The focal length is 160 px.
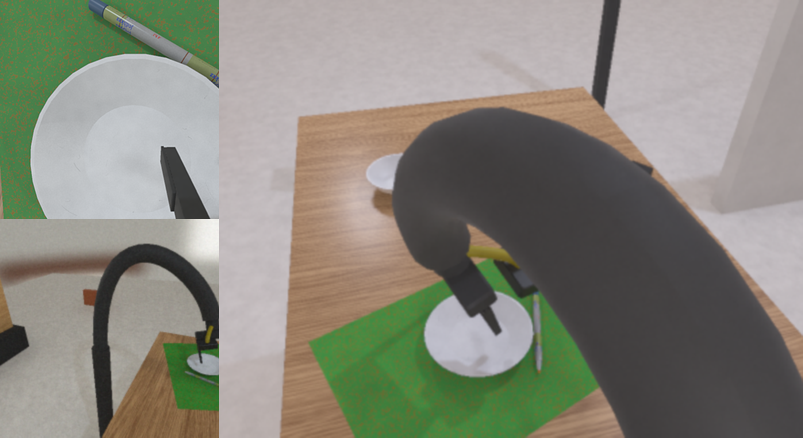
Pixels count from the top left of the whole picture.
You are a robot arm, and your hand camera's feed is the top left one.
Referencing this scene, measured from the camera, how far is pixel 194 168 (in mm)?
106

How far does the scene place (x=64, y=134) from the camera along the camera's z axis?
0.431 feet

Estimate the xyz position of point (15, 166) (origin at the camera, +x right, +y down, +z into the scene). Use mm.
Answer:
(-85, 52, 165)

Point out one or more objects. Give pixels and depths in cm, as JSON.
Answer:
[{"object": "pen", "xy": [178, 54], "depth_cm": 10.3}, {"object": "plate", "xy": [125, 137], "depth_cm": 12.4}]

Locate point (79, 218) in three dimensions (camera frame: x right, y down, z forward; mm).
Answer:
(-22, 83, 127)

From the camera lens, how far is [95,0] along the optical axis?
12.1 centimetres

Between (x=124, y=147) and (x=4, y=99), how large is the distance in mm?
120

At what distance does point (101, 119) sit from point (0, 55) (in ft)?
0.37

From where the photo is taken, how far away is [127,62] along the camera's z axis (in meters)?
0.10

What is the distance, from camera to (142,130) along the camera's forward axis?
0.12m

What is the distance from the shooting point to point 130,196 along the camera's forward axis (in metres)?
0.12

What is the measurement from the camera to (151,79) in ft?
0.34

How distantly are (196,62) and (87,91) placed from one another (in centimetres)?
7.7

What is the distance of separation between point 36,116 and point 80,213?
0.292 ft

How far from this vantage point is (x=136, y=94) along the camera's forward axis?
11.5 cm
